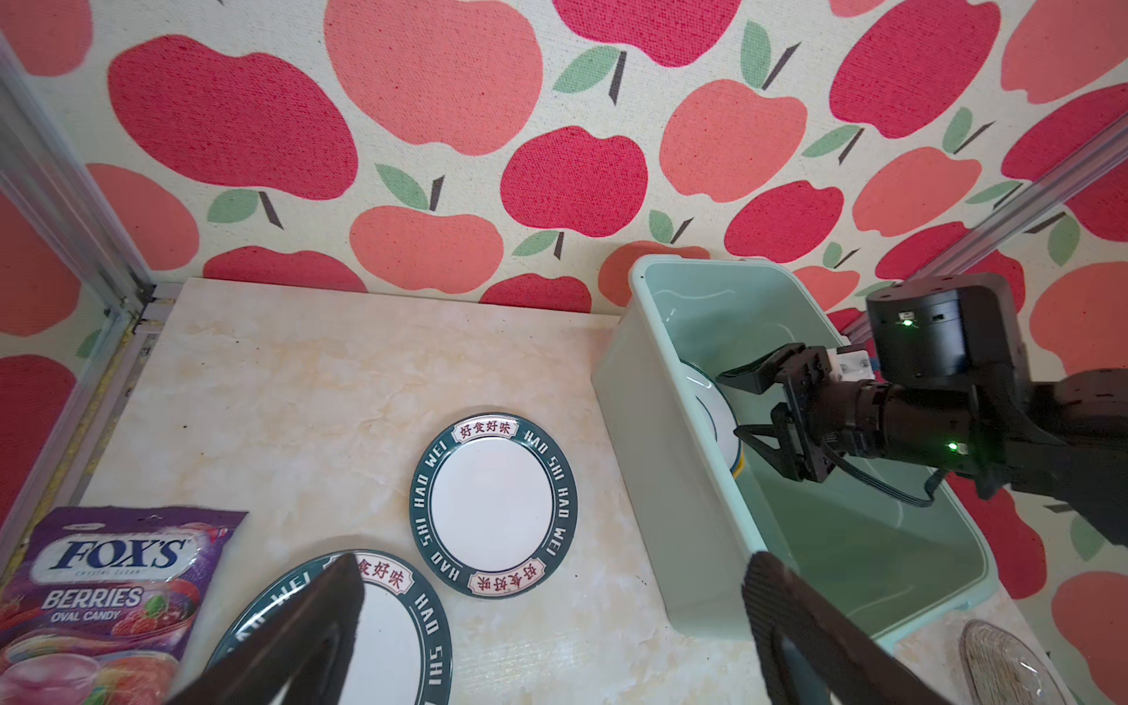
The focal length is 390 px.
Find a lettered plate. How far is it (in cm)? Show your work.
Location: (491, 500)
Edges: (409, 510), (576, 501)
Size in pixels = √((576 − 409)² + (510 − 501)²) = 167 px
Real size ≈ 17.7 cm
Distance from the camera = focal length × real size ÷ size in pixels = 390 × 17.7 ÷ 167 = 41.3 cm
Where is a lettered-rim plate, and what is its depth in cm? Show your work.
Location: (479, 583)
Edges: (409, 508), (576, 503)
Size in pixels = √((576 − 409)² + (508 − 503)²) = 167 px
Real size ≈ 17.7 cm
Distance from the camera = focal length × real size ÷ size in pixels = 390 × 17.7 ÷ 167 = 41.3 cm
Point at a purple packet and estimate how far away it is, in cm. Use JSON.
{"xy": [103, 593], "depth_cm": 28.7}
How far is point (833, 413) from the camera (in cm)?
32.1
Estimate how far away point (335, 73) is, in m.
0.350
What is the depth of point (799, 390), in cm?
34.3
